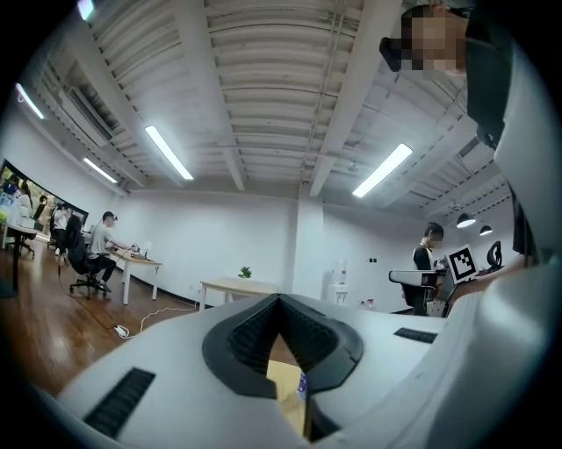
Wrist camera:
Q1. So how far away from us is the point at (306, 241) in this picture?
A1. 236.1 cm.

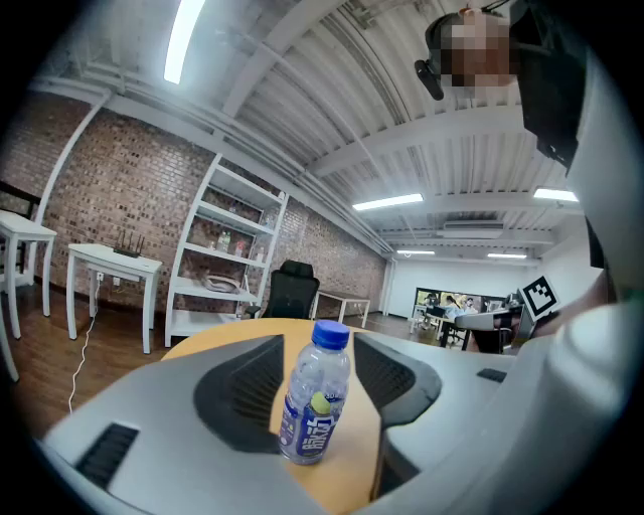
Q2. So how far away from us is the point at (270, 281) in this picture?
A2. 232.2 cm.

